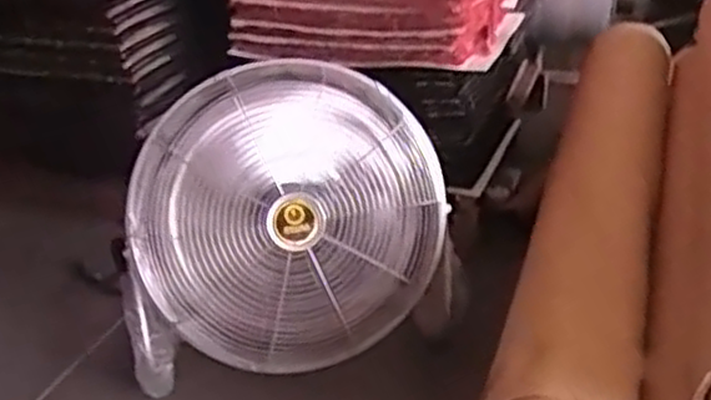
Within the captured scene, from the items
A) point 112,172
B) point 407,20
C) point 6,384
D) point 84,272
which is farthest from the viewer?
point 112,172

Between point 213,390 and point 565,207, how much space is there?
63.0cm

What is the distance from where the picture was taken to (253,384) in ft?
4.181

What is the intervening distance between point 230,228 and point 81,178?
803 millimetres

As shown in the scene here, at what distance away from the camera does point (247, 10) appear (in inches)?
62.69

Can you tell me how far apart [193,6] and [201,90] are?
0.564 m

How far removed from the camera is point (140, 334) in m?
1.230

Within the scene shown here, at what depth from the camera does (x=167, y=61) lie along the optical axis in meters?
1.717

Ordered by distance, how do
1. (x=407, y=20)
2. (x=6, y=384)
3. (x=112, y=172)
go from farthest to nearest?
(x=112, y=172), (x=407, y=20), (x=6, y=384)

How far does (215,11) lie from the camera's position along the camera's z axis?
1765 millimetres

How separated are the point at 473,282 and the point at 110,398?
0.649 meters

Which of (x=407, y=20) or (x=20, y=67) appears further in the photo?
(x=20, y=67)

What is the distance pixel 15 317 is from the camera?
4.795 ft

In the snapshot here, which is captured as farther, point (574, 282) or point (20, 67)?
point (20, 67)

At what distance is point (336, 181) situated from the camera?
1340 millimetres

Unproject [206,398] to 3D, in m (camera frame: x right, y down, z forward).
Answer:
(-0.222, 0.296, 1.270)

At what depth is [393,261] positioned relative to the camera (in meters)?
1.241

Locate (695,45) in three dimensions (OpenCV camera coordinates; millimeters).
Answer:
(715, -326, 1812)

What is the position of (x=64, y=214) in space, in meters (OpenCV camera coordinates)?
(-0.625, 0.032, 1.818)

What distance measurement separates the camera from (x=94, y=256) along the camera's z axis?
167.3 cm

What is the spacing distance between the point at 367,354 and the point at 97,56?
2.715 ft

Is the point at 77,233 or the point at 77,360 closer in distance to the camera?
the point at 77,360

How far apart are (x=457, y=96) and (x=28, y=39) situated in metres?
0.875
